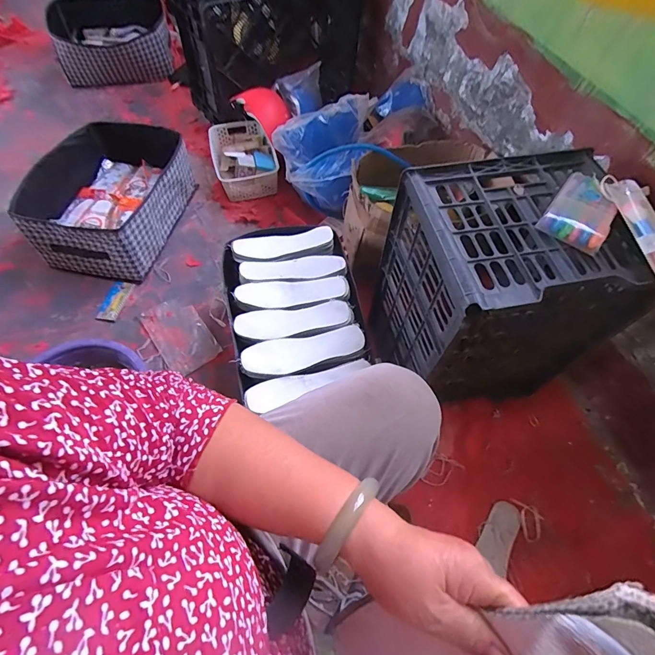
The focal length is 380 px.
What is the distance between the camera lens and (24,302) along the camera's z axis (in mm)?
1054

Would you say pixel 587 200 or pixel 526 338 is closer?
pixel 587 200

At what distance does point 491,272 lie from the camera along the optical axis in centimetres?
51.6

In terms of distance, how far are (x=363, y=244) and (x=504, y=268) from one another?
454 millimetres

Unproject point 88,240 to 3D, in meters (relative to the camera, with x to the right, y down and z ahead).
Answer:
(-0.608, -0.221, 0.964)

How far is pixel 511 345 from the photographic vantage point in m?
0.632

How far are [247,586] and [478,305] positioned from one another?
38.6 centimetres

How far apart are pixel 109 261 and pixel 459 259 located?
36.78 inches

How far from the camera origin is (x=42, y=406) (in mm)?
210

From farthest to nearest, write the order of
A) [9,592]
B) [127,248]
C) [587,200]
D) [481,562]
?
[127,248] → [587,200] → [481,562] → [9,592]

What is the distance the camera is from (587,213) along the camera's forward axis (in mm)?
542

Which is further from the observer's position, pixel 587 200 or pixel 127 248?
pixel 127 248

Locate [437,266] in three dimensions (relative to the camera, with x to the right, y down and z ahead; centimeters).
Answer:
(15.8, -8.7, 54.4)

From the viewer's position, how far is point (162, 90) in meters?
1.668

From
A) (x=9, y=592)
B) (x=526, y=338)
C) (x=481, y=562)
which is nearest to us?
(x=9, y=592)

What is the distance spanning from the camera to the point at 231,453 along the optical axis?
0.299 meters

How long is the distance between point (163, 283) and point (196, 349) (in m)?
0.244

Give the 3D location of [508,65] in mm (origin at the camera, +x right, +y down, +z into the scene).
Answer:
(414, -598, 866)

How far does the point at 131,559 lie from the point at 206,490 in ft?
0.334

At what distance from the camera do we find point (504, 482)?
31.75 inches

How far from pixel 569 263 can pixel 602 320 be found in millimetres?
164

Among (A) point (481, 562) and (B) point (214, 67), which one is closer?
(A) point (481, 562)

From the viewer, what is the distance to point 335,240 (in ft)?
2.949
